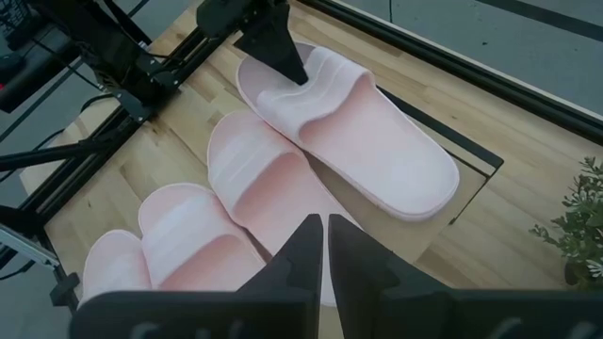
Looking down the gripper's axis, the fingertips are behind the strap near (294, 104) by 23.3 cm.
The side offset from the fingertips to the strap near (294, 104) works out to 1.8 cm to the left.
